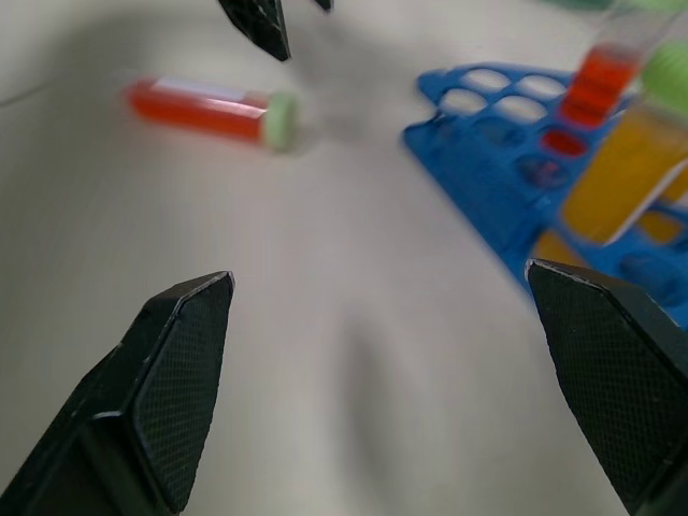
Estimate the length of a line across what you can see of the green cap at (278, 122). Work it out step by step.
Physical size ≈ 3.4 cm
Opposite edges: (276, 151), (282, 93)
Size in the image = √((282 − 276)² + (151 − 93)²) = 58 px
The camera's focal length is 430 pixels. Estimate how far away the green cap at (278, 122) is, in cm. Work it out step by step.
Distance = focal length × physical size / size in the image = 430 × 3.4 / 58 = 25.2 cm
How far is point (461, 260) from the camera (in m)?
0.230
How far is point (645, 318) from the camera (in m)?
0.066
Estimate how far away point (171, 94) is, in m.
0.248
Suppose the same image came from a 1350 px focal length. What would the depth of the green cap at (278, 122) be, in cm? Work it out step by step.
Distance = focal length × physical size / size in the image = 1350 × 3.4 / 58 = 79.1 cm
